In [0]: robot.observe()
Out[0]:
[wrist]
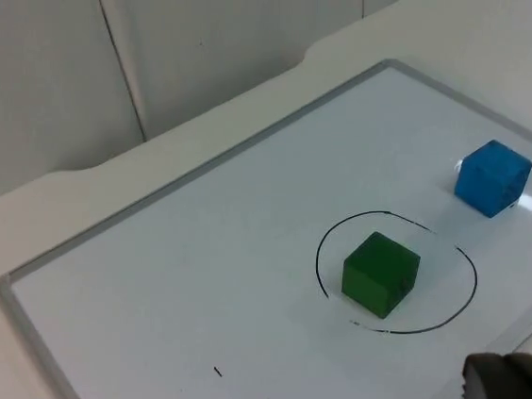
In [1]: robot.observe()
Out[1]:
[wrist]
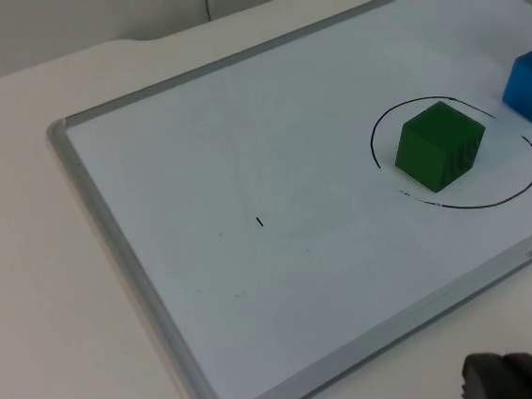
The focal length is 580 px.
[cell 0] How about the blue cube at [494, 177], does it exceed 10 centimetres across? No.
